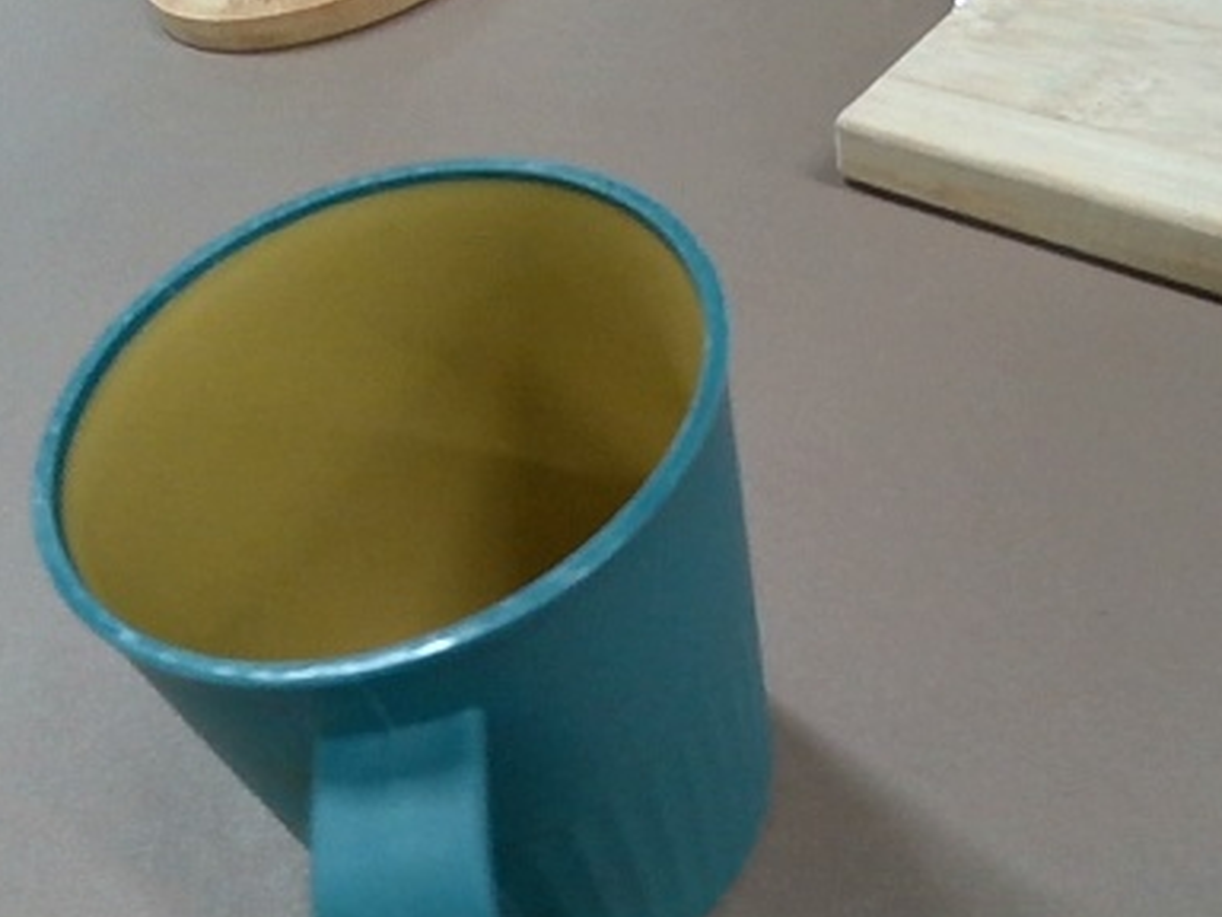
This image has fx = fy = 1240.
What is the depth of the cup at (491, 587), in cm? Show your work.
Real size ≈ 11.9 cm
Edge pixels: (251, 224), (704, 909)
Size in the image = √((704 - 251)² + (909 - 224)²) = 821 px
Distance from the camera = focal length × real size / size in the image = 1240 × 11.9 / 821 = 18.0 cm
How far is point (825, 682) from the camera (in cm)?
22.0
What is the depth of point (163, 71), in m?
0.417
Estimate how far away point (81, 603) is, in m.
0.129
